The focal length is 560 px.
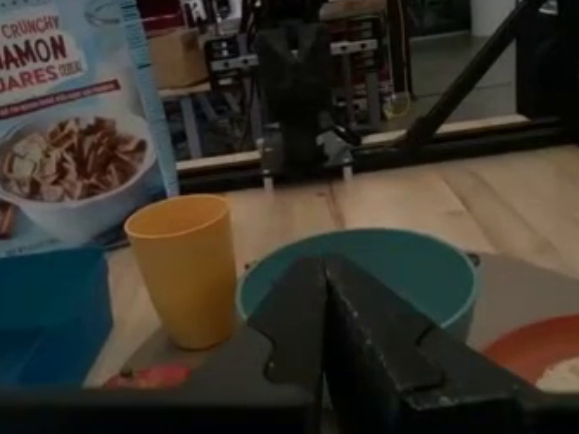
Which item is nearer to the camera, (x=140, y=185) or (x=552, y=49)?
(x=140, y=185)

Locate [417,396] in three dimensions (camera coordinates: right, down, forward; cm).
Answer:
(1.3, 1.9, 5.9)

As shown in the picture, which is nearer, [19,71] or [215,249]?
[215,249]

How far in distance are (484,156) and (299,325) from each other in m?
0.74

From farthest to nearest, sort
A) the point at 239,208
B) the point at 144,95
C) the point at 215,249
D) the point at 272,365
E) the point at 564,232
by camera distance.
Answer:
the point at 239,208
the point at 144,95
the point at 564,232
the point at 215,249
the point at 272,365

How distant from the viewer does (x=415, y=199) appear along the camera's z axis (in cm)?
65.5

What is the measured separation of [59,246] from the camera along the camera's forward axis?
0.62m

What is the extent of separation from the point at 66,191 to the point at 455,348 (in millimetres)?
600

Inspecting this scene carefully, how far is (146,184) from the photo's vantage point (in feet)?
2.08

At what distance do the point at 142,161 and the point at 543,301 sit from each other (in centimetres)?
42.7

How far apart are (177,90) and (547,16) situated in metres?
2.06

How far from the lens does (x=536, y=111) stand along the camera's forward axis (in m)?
0.81

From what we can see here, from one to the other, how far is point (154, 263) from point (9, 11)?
0.33 m

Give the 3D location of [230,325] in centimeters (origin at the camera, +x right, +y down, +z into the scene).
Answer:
(-4.6, 8.5, 44.4)

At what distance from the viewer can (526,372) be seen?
1.099 ft

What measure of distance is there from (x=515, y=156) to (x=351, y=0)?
1.92 meters

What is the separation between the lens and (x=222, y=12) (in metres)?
2.60

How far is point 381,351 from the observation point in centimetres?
6.9

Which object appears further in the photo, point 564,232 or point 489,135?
point 489,135

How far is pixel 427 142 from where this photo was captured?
0.78 metres

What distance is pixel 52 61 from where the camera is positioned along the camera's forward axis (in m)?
0.56

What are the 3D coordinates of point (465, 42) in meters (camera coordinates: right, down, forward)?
(1.580, -1.568, 4.960)

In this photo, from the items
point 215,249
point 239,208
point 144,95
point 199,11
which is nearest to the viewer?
point 215,249
